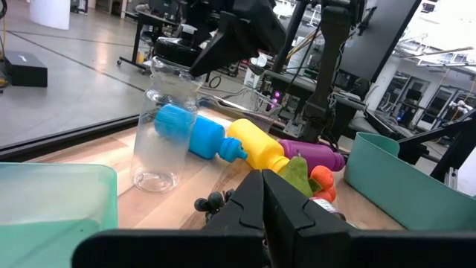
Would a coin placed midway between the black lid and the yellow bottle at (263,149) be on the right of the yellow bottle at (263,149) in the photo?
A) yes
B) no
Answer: B
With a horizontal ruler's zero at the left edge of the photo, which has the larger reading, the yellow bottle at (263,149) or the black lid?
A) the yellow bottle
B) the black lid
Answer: A
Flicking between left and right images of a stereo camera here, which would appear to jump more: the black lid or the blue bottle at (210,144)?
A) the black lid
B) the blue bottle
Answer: A
